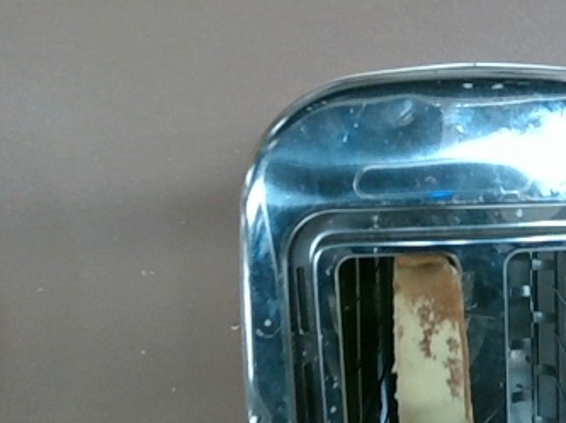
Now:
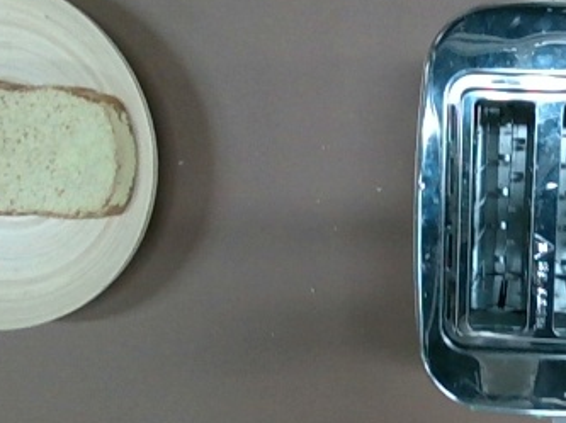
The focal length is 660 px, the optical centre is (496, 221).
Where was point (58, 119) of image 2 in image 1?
out of view
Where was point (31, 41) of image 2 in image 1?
out of view
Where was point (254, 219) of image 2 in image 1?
[47, 385]
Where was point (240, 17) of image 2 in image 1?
out of view
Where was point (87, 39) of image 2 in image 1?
out of view
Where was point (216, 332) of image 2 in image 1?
out of view
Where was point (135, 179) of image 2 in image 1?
out of view
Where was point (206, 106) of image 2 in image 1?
out of view
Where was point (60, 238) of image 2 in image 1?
out of view
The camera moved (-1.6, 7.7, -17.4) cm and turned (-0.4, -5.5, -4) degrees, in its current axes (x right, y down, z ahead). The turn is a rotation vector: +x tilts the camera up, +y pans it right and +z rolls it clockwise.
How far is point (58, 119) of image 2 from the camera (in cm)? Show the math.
Match in image 1: out of view, so can't triangulate
Depth ~ 53.4 cm
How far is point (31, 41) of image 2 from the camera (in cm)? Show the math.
Match in image 1: out of view, so can't triangulate
Depth ~ 54.3 cm
